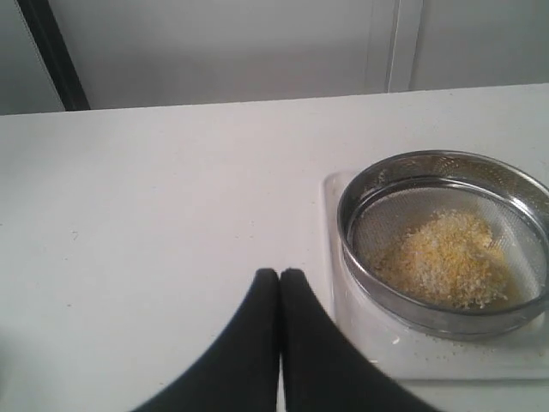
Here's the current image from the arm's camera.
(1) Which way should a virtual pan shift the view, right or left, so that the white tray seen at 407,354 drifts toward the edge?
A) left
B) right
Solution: A) left
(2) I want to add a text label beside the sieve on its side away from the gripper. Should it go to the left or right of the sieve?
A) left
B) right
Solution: B) right
